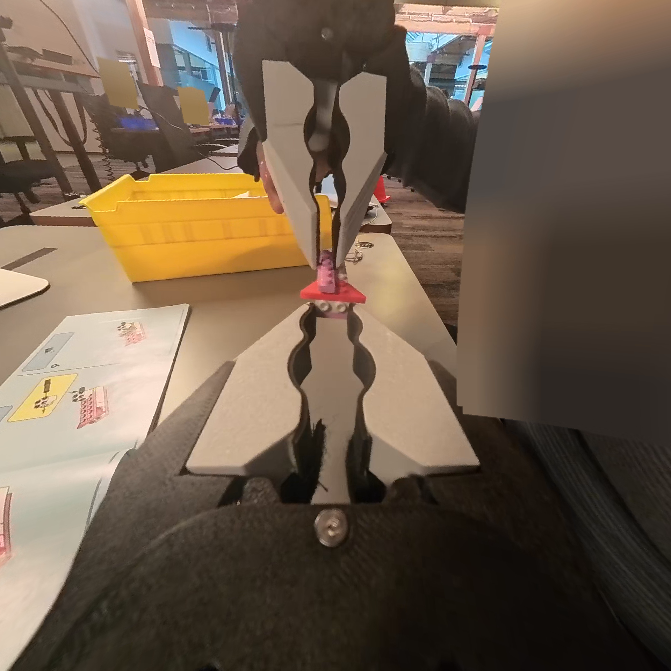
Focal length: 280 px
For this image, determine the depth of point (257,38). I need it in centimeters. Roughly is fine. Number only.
14
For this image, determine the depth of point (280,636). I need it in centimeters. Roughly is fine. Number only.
4
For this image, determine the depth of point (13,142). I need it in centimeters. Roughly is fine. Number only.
214
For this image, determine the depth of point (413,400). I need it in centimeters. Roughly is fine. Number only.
8
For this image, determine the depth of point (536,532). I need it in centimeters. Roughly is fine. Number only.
5
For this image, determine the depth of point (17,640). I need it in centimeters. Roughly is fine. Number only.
11
